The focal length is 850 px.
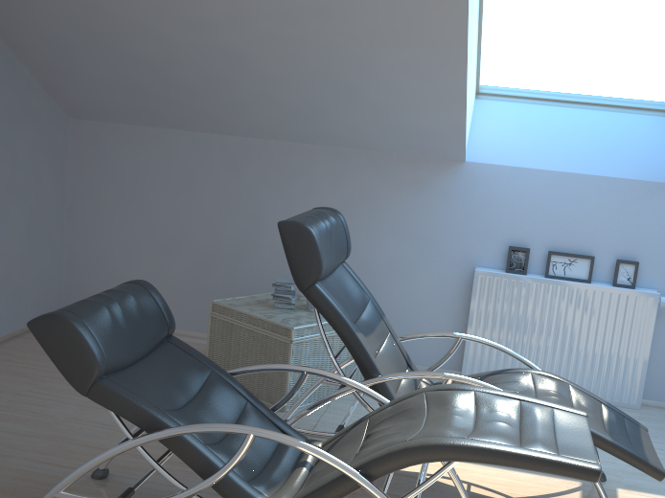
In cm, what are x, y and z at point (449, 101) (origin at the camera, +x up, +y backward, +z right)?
(87, -502, 69)

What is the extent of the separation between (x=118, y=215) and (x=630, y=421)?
3.90 meters

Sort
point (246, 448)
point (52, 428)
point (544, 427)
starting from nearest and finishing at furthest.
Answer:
point (246, 448)
point (544, 427)
point (52, 428)

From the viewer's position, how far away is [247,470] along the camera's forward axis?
314cm

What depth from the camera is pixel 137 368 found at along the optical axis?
3287 millimetres

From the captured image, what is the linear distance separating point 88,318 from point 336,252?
147cm

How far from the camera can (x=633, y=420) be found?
4187 millimetres

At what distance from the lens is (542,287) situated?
5612 mm

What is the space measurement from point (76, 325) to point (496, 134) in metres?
3.59

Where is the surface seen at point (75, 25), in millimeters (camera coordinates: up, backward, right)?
(1299, -5014, -1494)

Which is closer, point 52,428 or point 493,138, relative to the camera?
point 52,428

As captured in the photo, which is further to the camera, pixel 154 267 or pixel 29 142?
pixel 154 267

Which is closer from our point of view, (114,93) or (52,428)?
(52,428)

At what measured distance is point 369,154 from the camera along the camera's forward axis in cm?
586

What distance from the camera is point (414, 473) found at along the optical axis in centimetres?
423

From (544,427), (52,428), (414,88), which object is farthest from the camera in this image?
(414,88)

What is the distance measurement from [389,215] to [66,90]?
236 cm

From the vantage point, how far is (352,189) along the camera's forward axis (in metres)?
5.92

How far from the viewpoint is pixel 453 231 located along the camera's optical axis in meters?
5.81

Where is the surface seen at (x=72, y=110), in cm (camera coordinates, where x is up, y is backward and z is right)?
(99, -615, -186)

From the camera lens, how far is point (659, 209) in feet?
18.1

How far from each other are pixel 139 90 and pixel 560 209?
2.89m

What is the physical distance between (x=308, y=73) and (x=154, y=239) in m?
1.96
